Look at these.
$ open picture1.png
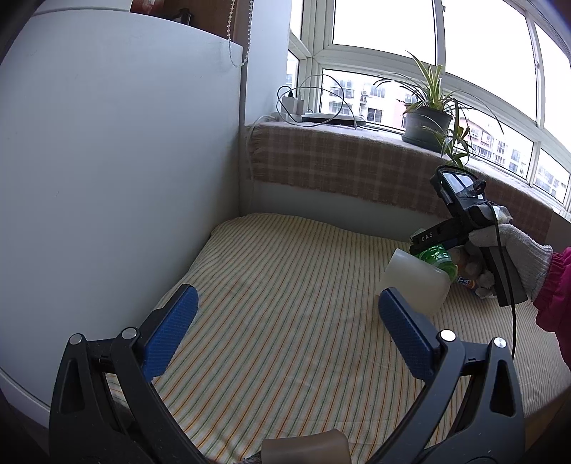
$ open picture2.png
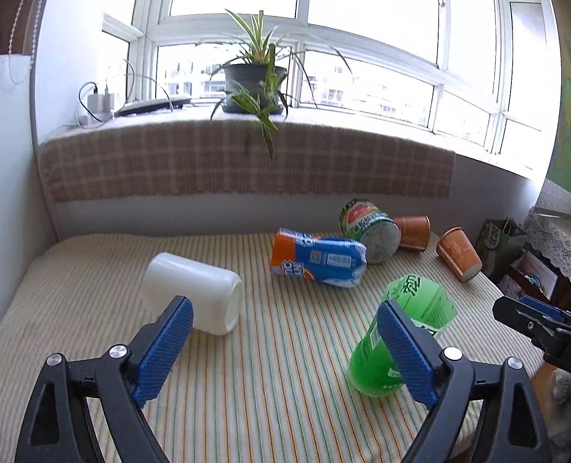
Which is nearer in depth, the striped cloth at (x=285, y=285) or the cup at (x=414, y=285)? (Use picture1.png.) The cup
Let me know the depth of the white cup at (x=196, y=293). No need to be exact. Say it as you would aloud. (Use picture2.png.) Twenty-three centimetres
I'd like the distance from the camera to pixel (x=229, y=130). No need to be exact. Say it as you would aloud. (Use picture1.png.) Forty-four centimetres
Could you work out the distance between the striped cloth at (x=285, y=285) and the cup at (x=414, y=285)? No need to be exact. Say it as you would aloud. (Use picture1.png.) Eighteen centimetres
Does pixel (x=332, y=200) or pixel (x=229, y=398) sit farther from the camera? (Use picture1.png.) Pixel (x=332, y=200)
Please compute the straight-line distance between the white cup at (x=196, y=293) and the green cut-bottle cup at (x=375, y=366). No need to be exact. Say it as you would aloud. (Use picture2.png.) Eighteen centimetres
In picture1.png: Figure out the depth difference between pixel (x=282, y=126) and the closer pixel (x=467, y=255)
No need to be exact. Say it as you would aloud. Twenty-two centimetres
